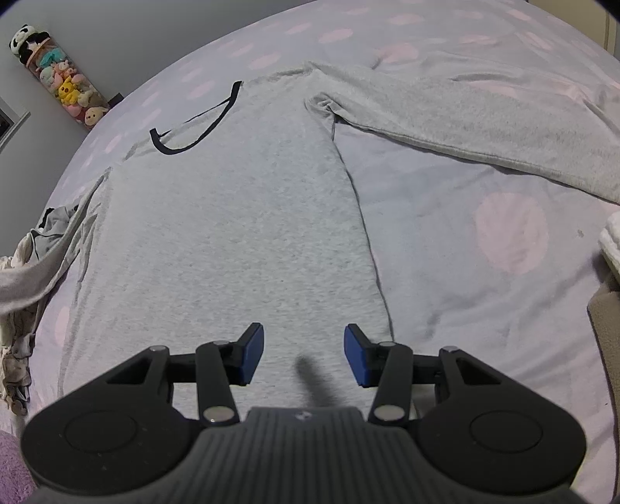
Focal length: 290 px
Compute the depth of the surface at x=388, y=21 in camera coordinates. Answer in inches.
about 14.6 inches

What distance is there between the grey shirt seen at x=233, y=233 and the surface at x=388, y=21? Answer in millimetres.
about 473 millimetres

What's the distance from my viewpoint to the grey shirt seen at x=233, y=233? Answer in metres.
about 0.274 metres

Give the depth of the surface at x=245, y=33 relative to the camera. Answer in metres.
about 0.589 metres

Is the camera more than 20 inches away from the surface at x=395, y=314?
no

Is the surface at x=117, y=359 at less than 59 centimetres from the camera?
yes

